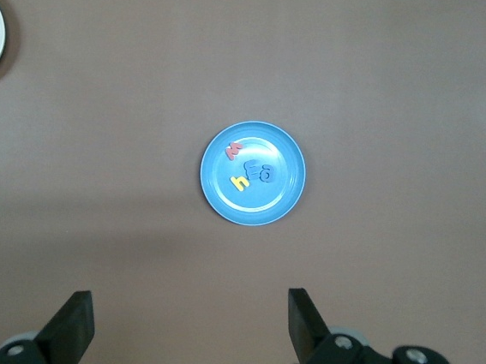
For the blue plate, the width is 196 mm.
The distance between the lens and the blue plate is 642 mm.
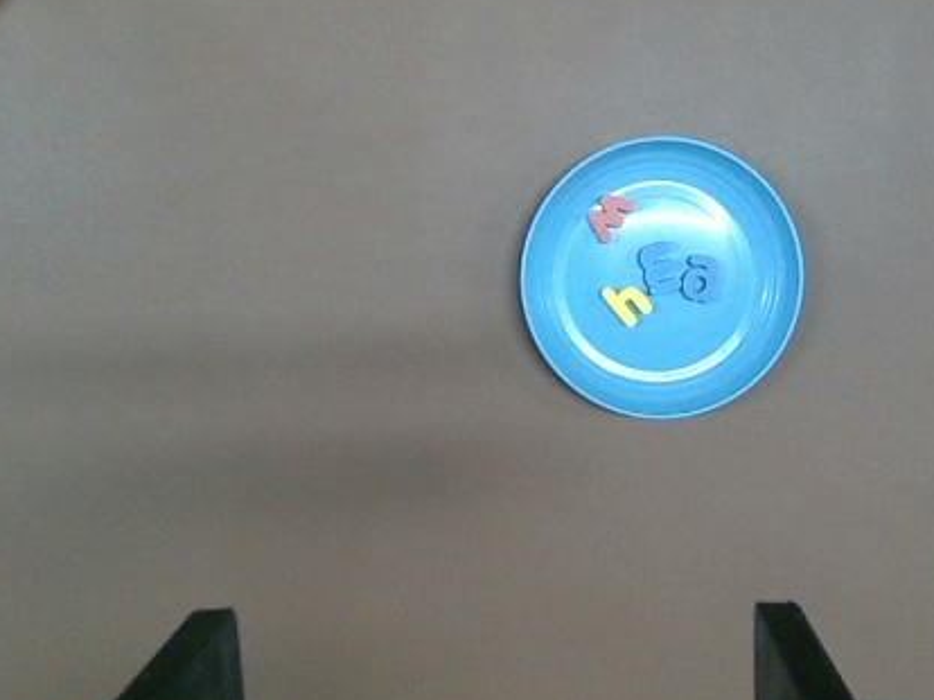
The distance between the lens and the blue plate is 628 mm.
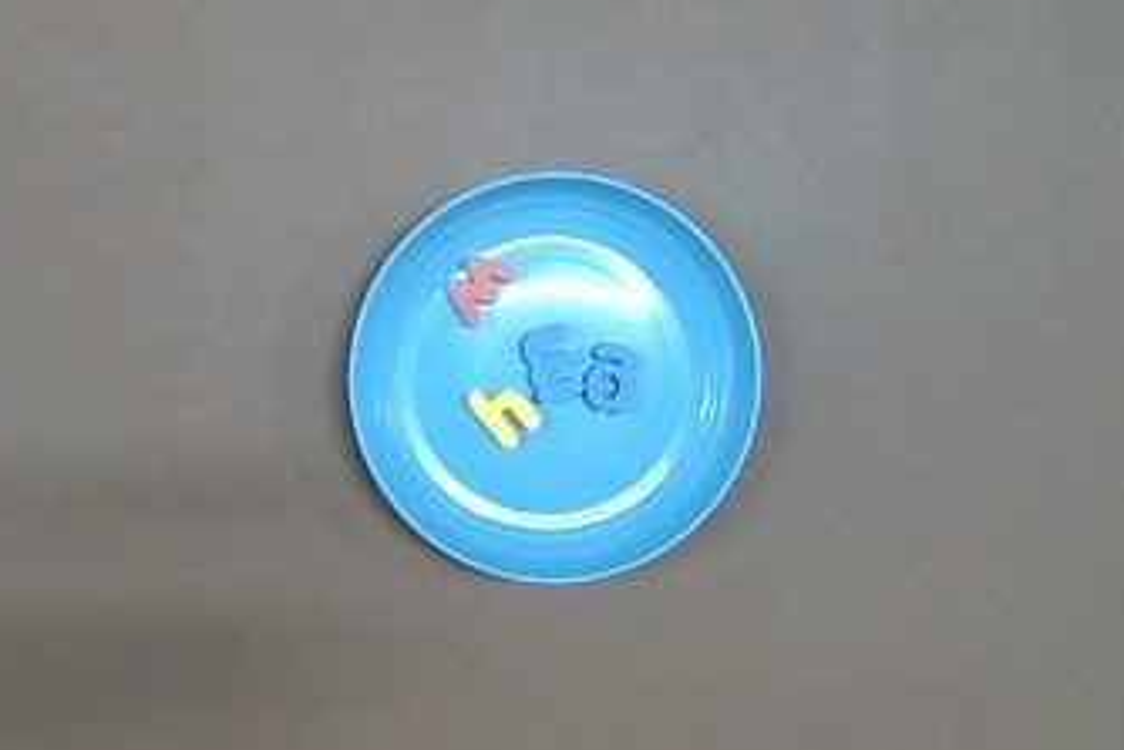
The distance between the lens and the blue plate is 642 mm.
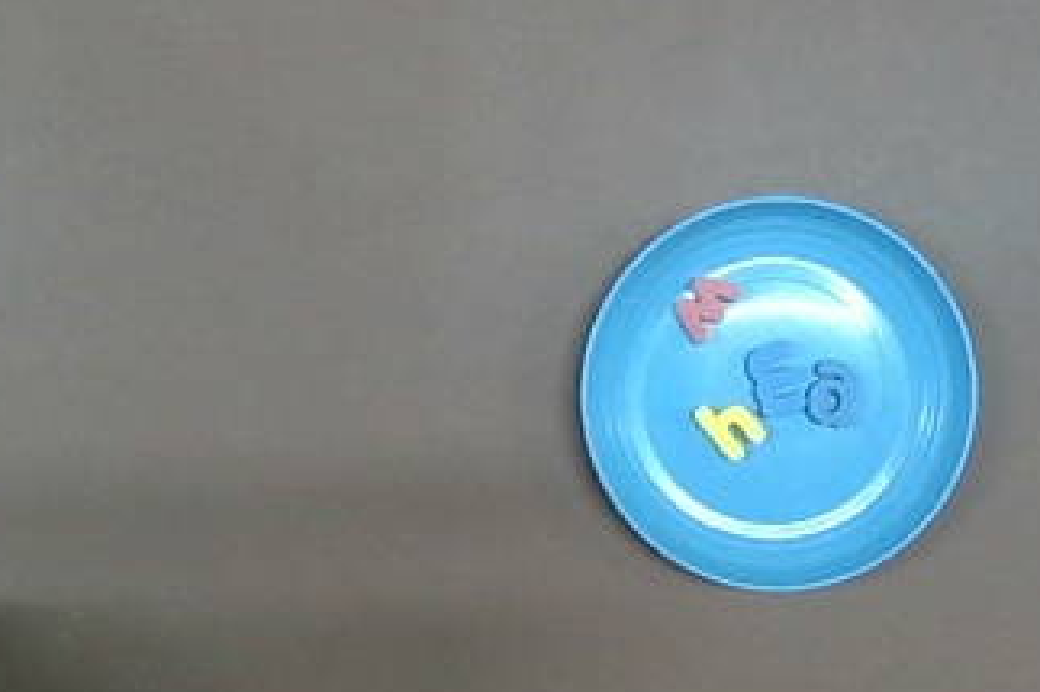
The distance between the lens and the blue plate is 640 mm.
